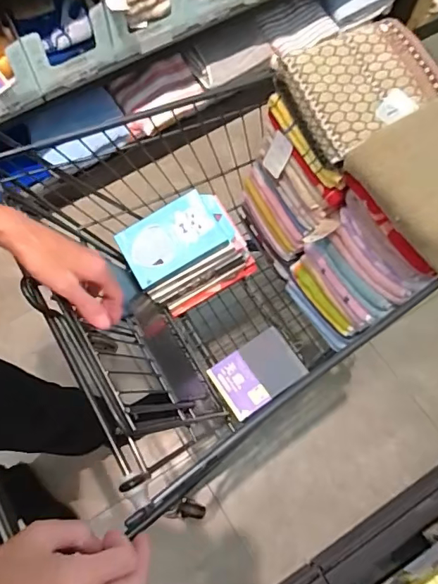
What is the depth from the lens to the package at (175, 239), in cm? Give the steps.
Edges: (127, 265), (224, 208)
Actual size across the view ≈ 20.4 cm
Size in the image = √((224 − 127)² + (265 − 208)²) = 113 px
Focal length ≈ 470 px
Distance = focal length × actual size ÷ size in the image = 470 × 20.4 ÷ 113 = 84.8 cm
